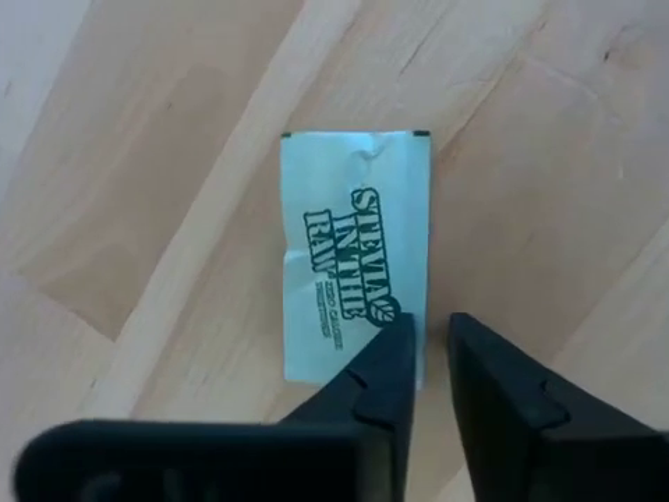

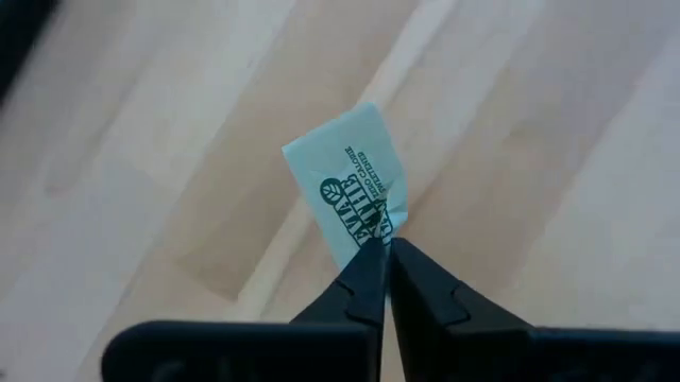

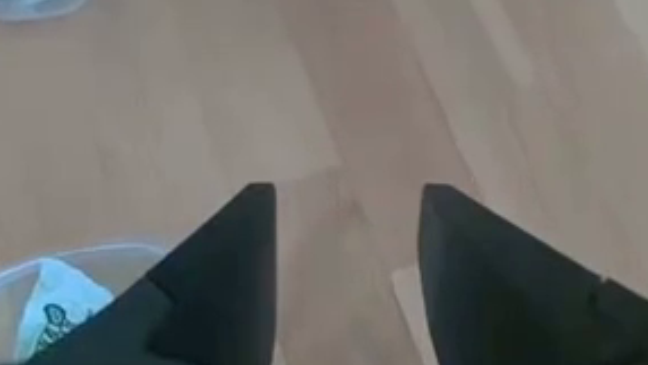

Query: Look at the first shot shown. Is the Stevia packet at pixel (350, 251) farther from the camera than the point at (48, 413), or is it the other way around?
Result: point at (48, 413)
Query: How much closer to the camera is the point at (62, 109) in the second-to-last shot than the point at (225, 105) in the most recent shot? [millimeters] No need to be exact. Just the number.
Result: 147
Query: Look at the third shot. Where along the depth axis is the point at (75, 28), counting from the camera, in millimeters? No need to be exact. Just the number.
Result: 308
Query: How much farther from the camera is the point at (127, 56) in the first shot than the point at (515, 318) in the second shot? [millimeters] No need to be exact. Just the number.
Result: 55
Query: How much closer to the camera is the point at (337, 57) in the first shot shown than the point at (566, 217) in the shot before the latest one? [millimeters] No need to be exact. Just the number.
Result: 34
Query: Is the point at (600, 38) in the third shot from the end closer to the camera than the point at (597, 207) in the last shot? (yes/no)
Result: Yes
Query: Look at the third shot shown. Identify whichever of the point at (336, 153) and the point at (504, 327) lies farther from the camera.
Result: point at (336, 153)
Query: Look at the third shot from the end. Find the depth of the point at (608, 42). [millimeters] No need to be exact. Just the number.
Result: 91
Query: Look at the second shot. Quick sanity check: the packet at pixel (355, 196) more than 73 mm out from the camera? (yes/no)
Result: Yes
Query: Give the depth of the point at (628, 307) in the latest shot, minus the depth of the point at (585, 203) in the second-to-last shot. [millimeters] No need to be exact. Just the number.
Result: -66
